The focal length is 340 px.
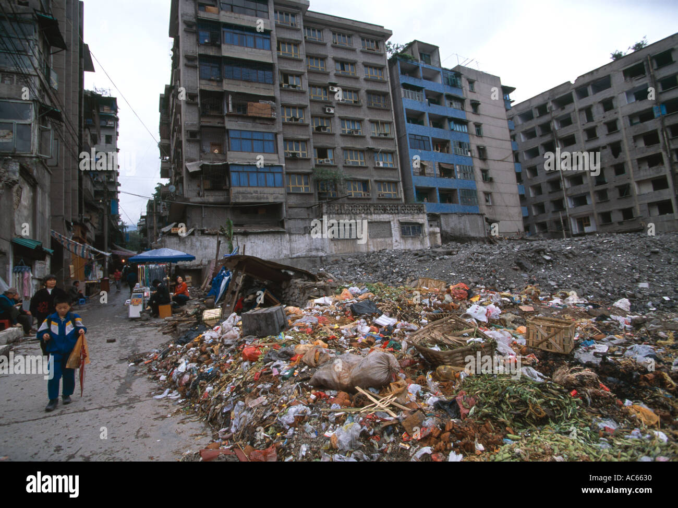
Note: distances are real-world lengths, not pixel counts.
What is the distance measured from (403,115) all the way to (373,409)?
3293cm

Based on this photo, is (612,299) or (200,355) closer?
(200,355)

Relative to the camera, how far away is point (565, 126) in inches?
1513

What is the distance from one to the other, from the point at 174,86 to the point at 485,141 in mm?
31167

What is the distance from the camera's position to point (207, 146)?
24688 mm

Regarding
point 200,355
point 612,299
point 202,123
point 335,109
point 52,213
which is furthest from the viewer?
point 335,109

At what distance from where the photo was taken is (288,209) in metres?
26.4

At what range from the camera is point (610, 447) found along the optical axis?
2.76m

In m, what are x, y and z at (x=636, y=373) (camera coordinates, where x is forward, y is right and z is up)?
(3.85, 3.40, -1.36)

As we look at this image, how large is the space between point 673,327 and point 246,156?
23.8m

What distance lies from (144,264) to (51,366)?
16340 mm

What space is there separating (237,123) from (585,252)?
884 inches

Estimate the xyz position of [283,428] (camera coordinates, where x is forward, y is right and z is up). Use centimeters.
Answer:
(351, -58, -182)

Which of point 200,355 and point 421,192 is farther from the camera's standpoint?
point 421,192

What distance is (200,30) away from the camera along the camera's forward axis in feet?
79.3

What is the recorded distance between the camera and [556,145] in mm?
38250

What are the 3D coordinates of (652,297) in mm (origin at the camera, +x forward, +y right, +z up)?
(8820, 8220, -1134)

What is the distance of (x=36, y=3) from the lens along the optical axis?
1396 cm

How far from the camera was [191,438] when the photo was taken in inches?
150

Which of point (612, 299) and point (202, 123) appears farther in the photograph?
point (202, 123)

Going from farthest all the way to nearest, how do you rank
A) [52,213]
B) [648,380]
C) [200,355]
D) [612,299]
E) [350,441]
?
[52,213], [612,299], [200,355], [648,380], [350,441]

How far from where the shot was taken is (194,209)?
23.8 metres
